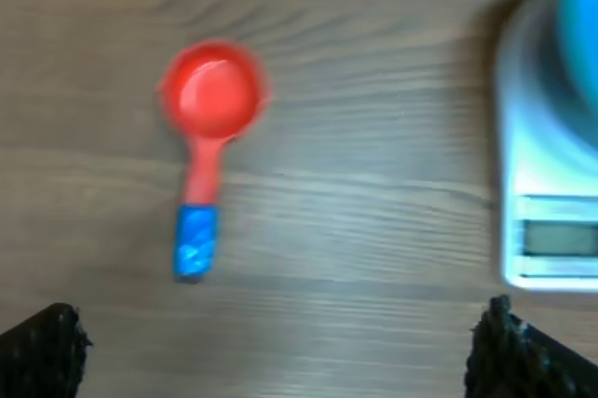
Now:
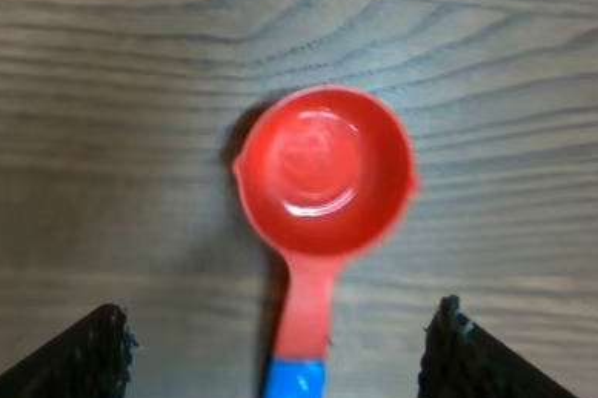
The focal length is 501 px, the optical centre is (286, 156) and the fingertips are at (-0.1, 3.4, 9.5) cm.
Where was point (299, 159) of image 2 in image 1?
[203, 88]
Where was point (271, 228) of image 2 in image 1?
[182, 121]
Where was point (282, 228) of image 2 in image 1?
[190, 123]
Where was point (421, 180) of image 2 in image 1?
[275, 97]
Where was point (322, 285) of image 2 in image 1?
[213, 155]
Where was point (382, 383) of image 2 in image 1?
[262, 237]
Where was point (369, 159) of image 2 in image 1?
[244, 87]
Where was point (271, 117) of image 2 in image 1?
[184, 60]
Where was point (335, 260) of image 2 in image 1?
[222, 140]
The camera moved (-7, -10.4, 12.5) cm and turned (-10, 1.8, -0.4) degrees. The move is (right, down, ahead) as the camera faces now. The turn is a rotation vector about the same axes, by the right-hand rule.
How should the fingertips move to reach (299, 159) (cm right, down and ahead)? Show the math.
Match in image 1: (203, 88)
Lens distortion: small
With the camera's turn undone = (203, 88) rotated by (10, -1.8, 0.4) degrees = (184, -6)
Parallax in y = -6 − 159 = -165 px
Pixels from centre = -6 − 156 = -162 px
Depth = (focal length × move down − pixels from centre × move ahead) / parallax = (501 × (-10.4) − (-162) × 12.5) / (-165) = (-5210.4 − (-2025)) / (-165) = -3185.4 / (-165) = 19.3 cm
Right of the camera = (x − centre x) × depth / focal length = (299 − 286) × 19.3 / 501 = 0.5 cm
Down from the camera = (y − centre y) × depth / focal length = (159 − 156) × 19.3 / 501 = 0.1 cm
Offset = (right, down, depth) − fingertips = (0.5, 0.1, 19.3) − (-0.1, 3.4, 9.5) = (0.6, -3.3, 9.8) cm
Between the fingers? no
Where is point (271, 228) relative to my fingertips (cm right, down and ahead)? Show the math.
Match in image 1: (182, 121)
Lens distortion: small
With the camera's turn undone = (182, 121) rotated by (10, -1.8, 0.4) degrees = (163, 30)
Parallax in y = 30 − 228 = -198 px
Pixels from centre = 30 − 156 = -126 px
Depth = (focal length × move down − pixels from centre × move ahead) / parallax = (501 × (-10.4) − (-126) × 12.5) / (-198) = (-5210.4 − (-1575)) / (-198) = -3635.4 / (-198) = 18.4 cm
Right of the camera = (x − centre x) × depth / focal length = (271 − 286) × 18.4 / 501 = -0.6 cm
Down from the camera = (y − centre y) × depth / focal length = (228 − 156) × 18.4 / 501 = 2.6 cm
Offset = (right, down, depth) − fingertips = (-0.6, 2.6, 18.4) − (-0.1, 3.4, 9.5) = (-0.5, -0.8, 8.9) cm
Between the fingers? no
